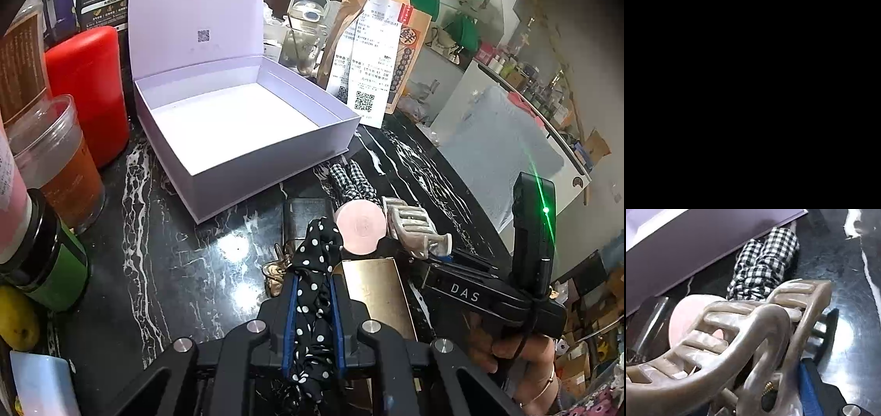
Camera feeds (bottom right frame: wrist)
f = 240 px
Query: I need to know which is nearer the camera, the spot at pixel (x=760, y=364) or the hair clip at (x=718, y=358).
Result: The hair clip at (x=718, y=358)
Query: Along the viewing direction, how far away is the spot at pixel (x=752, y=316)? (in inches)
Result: About 3.5 in
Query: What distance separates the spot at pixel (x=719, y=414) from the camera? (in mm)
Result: About 136 mm
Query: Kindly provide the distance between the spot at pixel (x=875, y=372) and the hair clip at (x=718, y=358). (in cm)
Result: About 8.4 cm
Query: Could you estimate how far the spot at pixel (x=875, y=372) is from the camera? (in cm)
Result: About 11.3 cm
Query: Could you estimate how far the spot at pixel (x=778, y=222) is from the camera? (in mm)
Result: About 210 mm
